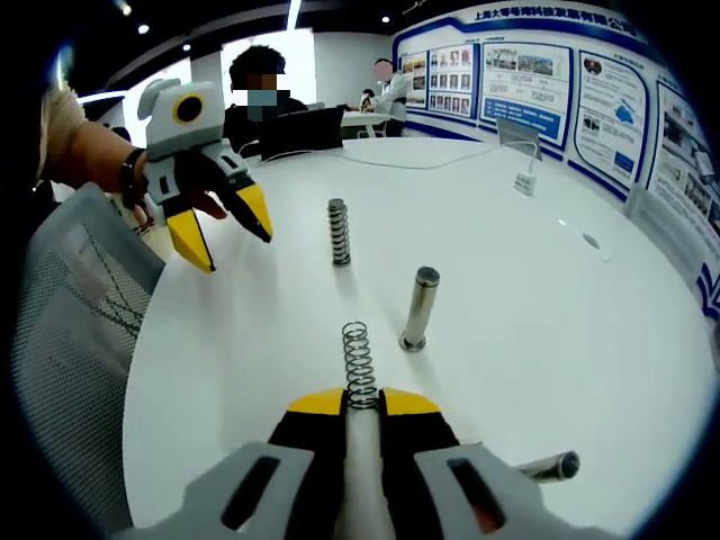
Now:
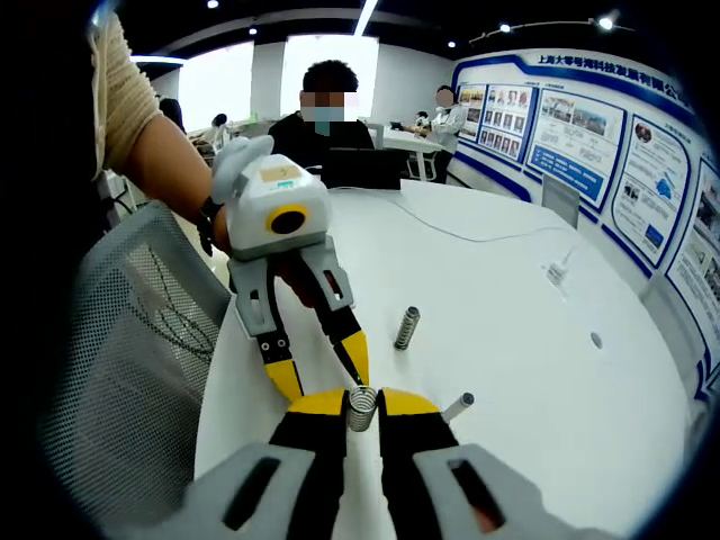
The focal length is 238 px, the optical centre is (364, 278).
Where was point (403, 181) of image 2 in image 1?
[346, 141]
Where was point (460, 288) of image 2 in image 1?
[413, 203]
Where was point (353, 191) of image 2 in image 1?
[295, 156]
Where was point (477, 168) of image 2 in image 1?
[431, 133]
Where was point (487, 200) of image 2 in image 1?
[439, 143]
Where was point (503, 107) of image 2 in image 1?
[447, 69]
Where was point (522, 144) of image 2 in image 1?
[472, 100]
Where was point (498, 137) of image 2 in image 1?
[447, 99]
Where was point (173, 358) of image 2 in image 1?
[110, 335]
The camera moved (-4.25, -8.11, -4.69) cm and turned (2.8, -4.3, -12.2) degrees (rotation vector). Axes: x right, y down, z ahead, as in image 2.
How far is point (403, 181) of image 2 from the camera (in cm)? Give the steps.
Same point in image 1: (346, 141)
Lens distortion: too large to triangulate
Depth: about 73.2 cm
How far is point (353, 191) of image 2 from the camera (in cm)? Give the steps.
Same point in image 1: (295, 156)
Lens distortion: too large to triangulate
Depth: about 60.7 cm
